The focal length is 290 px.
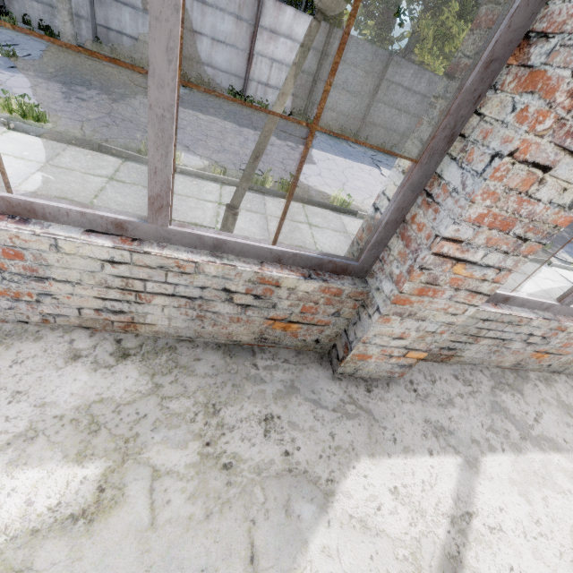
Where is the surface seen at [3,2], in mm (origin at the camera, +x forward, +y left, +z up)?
(10555, 10439, 10472)

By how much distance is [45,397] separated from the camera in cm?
148

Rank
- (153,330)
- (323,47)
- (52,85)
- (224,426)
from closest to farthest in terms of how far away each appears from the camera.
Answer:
(224,426) < (153,330) < (52,85) < (323,47)

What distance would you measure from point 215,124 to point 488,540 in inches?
438

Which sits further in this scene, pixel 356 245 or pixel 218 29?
pixel 218 29

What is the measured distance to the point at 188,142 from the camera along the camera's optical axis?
25.4 ft

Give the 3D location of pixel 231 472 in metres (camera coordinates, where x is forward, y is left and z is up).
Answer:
(1.50, 0.29, -0.97)

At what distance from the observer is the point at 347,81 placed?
44.2 feet

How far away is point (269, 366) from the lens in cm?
203

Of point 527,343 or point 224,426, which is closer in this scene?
point 224,426

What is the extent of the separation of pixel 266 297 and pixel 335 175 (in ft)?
29.5

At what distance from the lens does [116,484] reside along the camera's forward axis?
4.33ft

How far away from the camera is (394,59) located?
514 inches

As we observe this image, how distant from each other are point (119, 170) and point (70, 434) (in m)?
5.64

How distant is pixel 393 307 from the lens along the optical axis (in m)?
1.68

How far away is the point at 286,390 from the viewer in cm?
193

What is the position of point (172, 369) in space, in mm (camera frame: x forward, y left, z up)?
(1798, 716, -520)

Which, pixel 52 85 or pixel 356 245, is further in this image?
pixel 52 85

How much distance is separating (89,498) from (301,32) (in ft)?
52.4

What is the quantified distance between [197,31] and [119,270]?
14.7m

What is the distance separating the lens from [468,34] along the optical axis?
4.56 ft

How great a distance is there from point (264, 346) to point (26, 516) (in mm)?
1409

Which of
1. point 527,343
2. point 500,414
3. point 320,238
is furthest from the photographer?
point 320,238
